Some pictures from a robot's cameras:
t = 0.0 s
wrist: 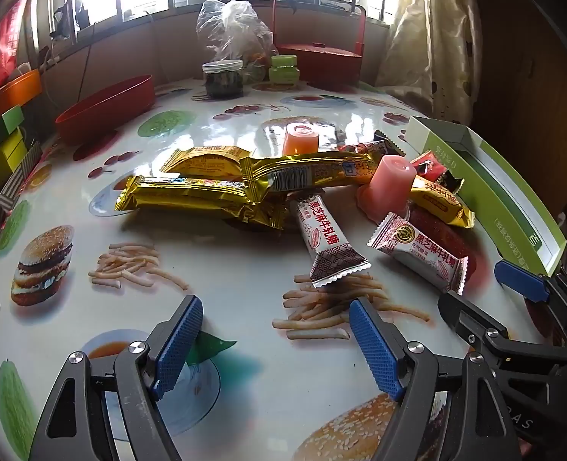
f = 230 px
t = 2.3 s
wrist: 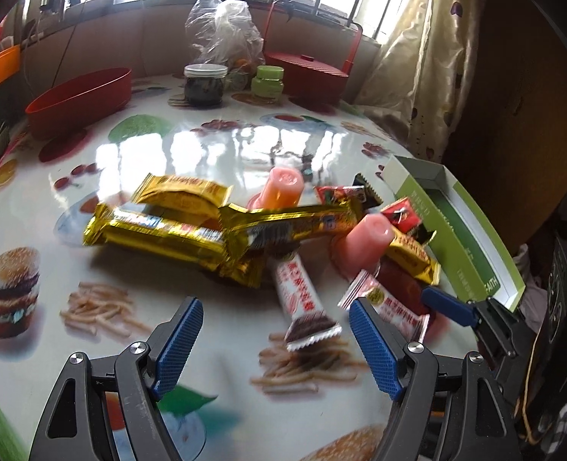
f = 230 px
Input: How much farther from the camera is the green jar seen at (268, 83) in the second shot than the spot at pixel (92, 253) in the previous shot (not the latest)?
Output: 219 mm
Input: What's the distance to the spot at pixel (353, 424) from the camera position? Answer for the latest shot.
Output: 101 mm
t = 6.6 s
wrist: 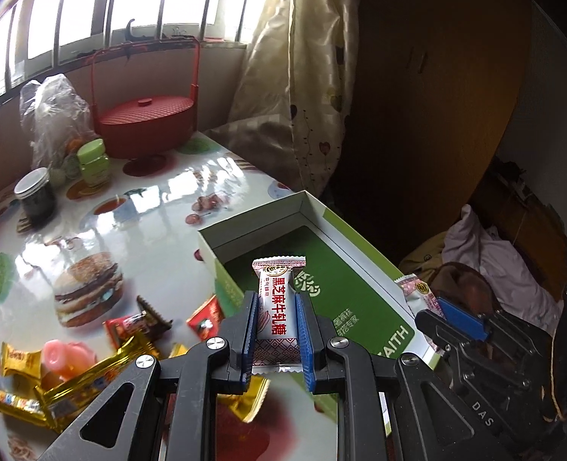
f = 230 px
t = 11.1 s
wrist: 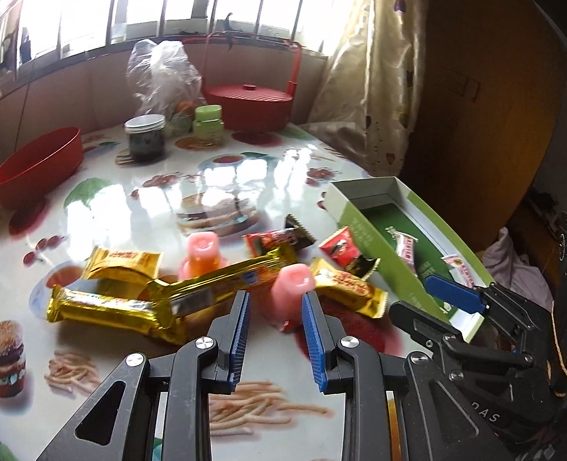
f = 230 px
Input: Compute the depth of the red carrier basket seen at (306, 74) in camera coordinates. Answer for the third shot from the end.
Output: 394 mm
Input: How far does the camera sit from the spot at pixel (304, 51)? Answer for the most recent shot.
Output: 623 mm
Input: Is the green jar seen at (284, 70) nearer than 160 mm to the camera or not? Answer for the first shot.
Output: No
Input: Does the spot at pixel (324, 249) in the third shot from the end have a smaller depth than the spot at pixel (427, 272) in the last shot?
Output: Yes
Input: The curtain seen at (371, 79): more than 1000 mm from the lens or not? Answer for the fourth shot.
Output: No
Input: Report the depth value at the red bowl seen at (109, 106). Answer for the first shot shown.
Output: 246 mm
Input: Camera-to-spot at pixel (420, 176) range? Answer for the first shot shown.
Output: 201 mm
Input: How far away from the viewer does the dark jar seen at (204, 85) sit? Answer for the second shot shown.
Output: 295 mm
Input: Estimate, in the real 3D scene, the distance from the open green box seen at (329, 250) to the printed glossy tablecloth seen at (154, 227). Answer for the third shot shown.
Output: 210 mm
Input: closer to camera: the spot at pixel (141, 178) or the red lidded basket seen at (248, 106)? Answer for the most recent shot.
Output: The spot at pixel (141, 178)
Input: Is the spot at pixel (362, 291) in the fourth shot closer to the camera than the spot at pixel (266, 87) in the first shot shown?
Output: Yes
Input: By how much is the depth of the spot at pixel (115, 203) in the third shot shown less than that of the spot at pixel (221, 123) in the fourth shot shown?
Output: 124 mm
